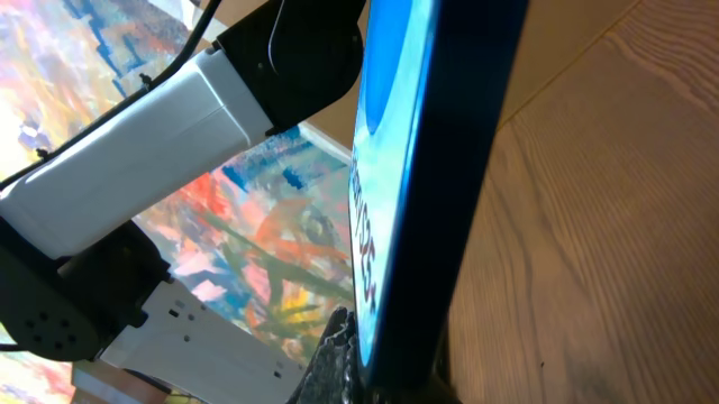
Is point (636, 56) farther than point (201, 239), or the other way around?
point (201, 239)

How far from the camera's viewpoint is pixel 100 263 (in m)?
0.27

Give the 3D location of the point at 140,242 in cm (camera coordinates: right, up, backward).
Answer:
(-18.2, -3.6, -30.6)

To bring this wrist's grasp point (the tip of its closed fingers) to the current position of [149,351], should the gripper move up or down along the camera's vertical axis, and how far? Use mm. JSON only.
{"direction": "down", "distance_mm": 80}

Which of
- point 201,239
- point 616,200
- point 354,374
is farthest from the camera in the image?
point 201,239

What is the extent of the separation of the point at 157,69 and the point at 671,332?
0.95 metres

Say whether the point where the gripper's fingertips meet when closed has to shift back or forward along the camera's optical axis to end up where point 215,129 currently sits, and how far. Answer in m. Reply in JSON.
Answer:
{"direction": "forward", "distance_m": 0.104}

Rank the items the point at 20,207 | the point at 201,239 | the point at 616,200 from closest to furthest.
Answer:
1. the point at 20,207
2. the point at 616,200
3. the point at 201,239

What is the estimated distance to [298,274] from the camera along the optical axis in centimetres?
111.6

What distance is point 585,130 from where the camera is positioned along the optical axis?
1.645 ft

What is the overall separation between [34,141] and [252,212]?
2.064 feet

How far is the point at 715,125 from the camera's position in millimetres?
351

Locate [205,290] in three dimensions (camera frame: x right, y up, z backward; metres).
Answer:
(-0.521, -0.311, -1.254)

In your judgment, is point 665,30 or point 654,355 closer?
point 654,355

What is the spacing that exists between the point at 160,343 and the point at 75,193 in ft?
0.44

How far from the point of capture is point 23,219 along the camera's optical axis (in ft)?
0.73

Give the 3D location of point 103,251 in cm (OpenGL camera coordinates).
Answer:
(-19.2, -3.9, -27.5)

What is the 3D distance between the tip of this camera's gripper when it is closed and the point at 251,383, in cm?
26.7

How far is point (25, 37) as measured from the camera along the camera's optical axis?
81.1 cm

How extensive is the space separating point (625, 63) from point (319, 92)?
529 millimetres

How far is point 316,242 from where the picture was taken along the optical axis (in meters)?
1.02

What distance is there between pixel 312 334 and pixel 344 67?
49.05 inches

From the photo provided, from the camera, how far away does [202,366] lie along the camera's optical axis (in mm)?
295

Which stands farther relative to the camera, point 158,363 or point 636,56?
point 636,56

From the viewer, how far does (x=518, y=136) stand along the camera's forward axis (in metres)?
0.65

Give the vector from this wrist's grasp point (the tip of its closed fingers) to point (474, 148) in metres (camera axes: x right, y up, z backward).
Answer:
(0.015, 0.041, 0.050)

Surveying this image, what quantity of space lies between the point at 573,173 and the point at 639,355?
248 millimetres
